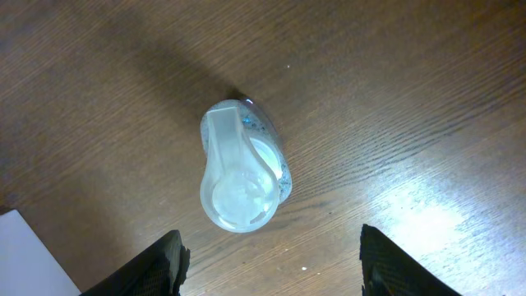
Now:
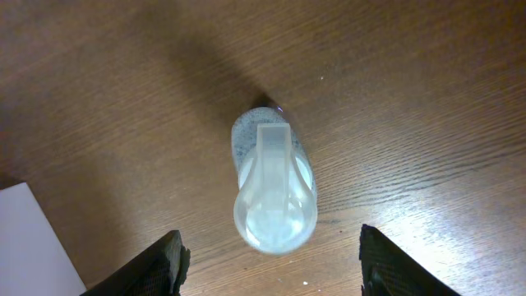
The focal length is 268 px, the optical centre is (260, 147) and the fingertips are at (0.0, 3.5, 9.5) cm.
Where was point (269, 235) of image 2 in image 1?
[237, 215]
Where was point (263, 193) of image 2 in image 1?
[224, 176]
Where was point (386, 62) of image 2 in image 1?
[348, 42]
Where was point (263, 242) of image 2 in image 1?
[232, 223]
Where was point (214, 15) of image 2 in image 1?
[175, 20]
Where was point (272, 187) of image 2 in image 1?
[232, 169]
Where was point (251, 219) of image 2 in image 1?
[217, 203]
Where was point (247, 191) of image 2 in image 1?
[209, 177]
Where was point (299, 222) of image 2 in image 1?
[262, 198]
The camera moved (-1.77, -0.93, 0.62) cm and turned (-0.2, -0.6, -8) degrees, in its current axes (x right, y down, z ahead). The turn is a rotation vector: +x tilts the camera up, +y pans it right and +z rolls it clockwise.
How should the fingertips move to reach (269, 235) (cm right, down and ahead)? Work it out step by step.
Same point in image 1: (237, 215)
Lens distortion: small
With the camera's turn undone = (237, 215) rotated by (0.2, 0.6, 8) degrees = (231, 210)
Disparity in x = 231 − 269 = -38 px
Pixels from centre = 231 − 260 = -29 px
Depth = (focal length × move right − pixels from centre × move ahead) / disparity = (268 × (-1.77) − (-29) × 0.62) / (-38) = (-474.36 − (-17.98)) / (-38) = -456.38 / (-38) = 12.0 cm
Right of the camera = (x − centre x) × depth / focal length = (269 − 260) × 12.0 / 268 = 0.4 cm
Down from the camera = (y − centre y) × depth / focal length = (235 − 147) × 12.0 / 268 = 3.9 cm
Offset = (right, down, depth) − fingertips = (0.4, 3.9, 12.0) − (0.0, 3.5, 9.5) = (0.4, 0.4, 2.5) cm
If I closed now, would that point be between the fingertips? no
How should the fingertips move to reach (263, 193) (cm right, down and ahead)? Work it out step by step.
Same point in image 1: (224, 176)
Lens distortion: small
With the camera's turn undone = (224, 176) rotated by (0.2, 0.6, 8) degrees = (223, 170)
Disparity in x = 223 − 263 = -40 px
Pixels from centre = 223 − 260 = -37 px
Depth = (focal length × move right − pixels from centre × move ahead) / disparity = (268 × (-1.77) − (-37) × 0.62) / (-40) = (-474.36 − (-22.94)) / (-40) = -451.42 / (-40) = 11.3 cm
Right of the camera = (x − centre x) × depth / focal length = (263 − 260) × 11.3 / 268 = 0.1 cm
Down from the camera = (y − centre y) × depth / focal length = (193 − 147) × 11.3 / 268 = 1.9 cm
Offset = (right, down, depth) − fingertips = (0.1, 1.9, 11.3) − (0.0, 3.5, 9.5) = (0.1, -1.6, 1.8) cm
If I closed now, would that point be between the fingertips? no
